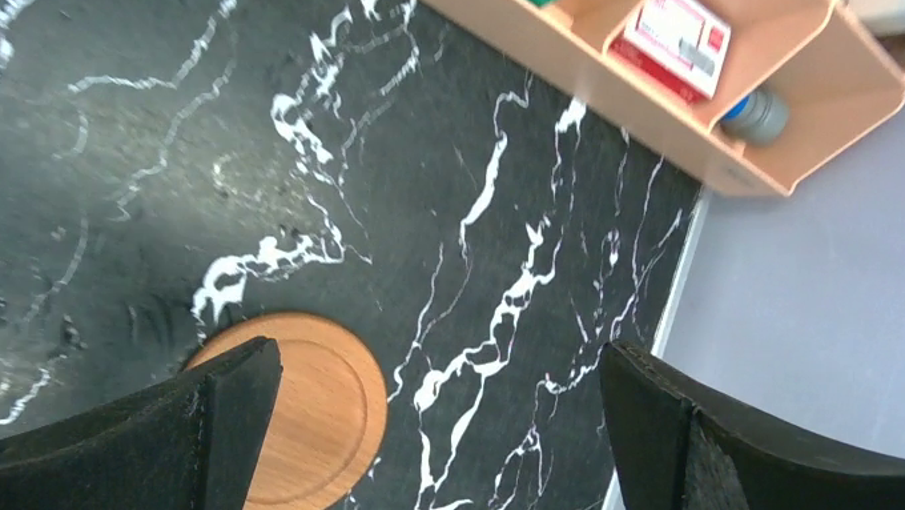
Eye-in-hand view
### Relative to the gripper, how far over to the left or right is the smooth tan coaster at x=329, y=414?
Approximately 0.050 m to the left.

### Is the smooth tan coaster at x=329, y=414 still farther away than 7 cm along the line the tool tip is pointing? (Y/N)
N

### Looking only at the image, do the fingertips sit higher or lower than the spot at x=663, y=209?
The fingertips are lower in the image.

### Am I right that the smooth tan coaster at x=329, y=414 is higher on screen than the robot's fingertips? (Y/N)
N.

